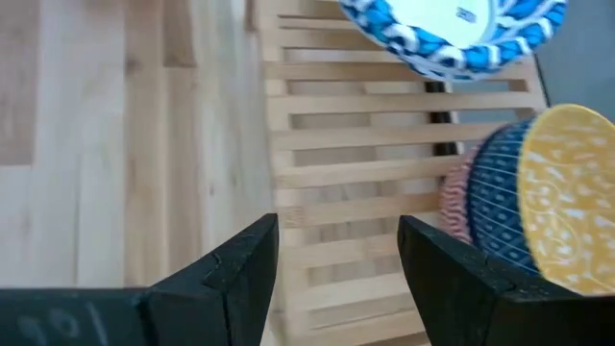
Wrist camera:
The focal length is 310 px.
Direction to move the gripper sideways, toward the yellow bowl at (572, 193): right.
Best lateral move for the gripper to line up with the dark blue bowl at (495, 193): right.
